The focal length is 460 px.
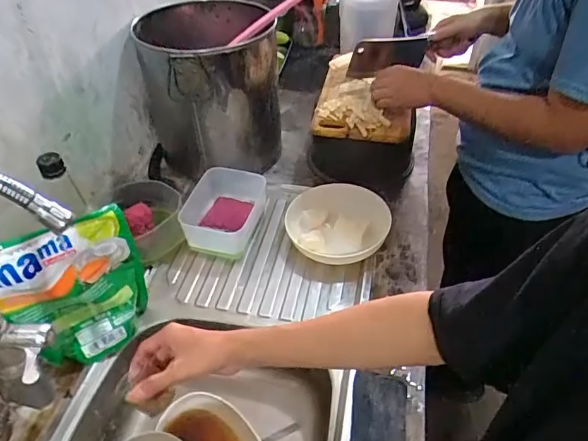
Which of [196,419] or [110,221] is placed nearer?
[110,221]

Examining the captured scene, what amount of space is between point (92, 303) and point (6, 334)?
0.17 m

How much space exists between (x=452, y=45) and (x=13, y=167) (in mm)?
771

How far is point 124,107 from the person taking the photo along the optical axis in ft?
2.90

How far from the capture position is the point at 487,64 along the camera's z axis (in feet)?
2.67

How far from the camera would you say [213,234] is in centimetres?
76.3

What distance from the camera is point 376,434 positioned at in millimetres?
581

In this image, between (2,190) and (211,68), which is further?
(211,68)

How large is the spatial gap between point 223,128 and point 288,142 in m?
0.18

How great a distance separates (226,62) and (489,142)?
490mm

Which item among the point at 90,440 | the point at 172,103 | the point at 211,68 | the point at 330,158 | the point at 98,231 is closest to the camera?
the point at 98,231

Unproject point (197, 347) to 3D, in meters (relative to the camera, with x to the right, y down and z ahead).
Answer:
(-0.112, 0.148, 0.541)

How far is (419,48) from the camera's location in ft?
2.79

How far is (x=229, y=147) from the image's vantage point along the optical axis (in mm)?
1000

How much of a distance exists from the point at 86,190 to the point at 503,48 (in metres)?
0.76

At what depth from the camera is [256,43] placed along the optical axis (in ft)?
2.69

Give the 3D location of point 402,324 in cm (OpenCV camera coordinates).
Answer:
(11.1, 10.7, 47.3)

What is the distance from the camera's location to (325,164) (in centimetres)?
100.6

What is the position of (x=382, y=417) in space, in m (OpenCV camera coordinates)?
(0.116, 0.258, 0.600)

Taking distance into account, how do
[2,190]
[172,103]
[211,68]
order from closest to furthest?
[2,190] → [211,68] → [172,103]

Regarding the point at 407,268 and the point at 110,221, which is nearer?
the point at 110,221

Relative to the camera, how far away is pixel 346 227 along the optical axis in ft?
2.79

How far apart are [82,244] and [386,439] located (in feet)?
1.50
